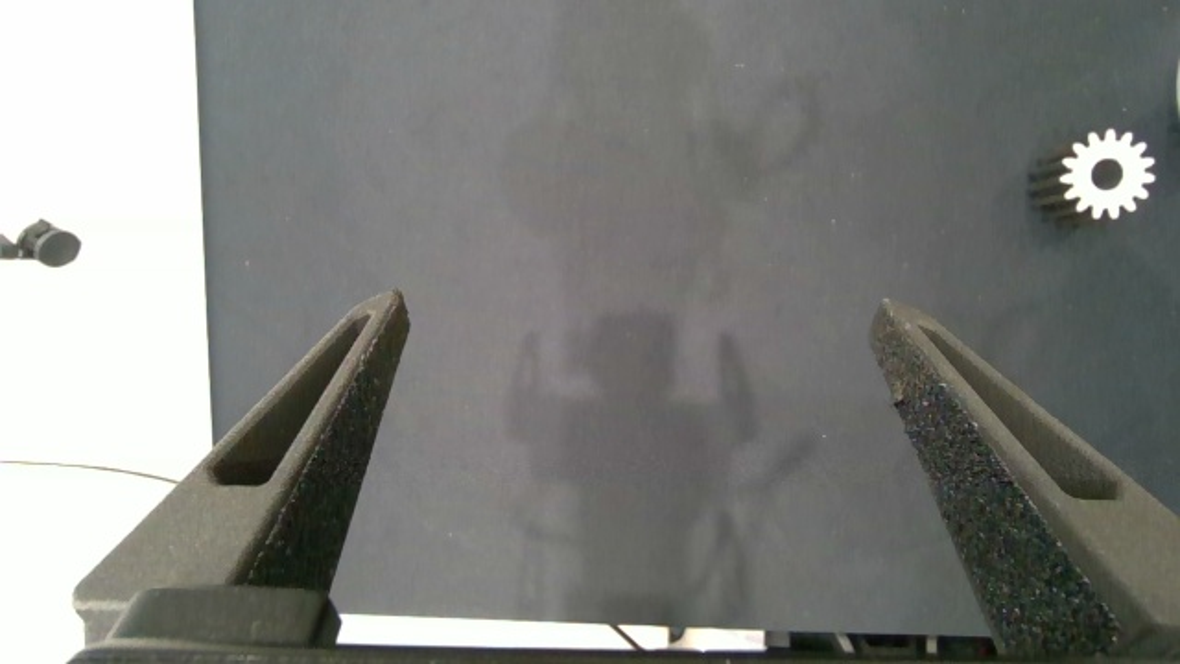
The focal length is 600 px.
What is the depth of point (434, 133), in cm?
33.2
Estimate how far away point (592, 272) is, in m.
0.33
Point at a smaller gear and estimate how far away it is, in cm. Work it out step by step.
Position in the image: (1092, 181)
Edges: (1073, 145), (1115, 219)
Span in pixels = sqrt((1115 - 1073)^2 + (219 - 145)^2) = 85 px
Physical span: about 4.1 cm
Distance = focal length * physical span / span in pixels = 600 * 4.1 / 85 = 28.9 cm
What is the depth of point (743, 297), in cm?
32.6
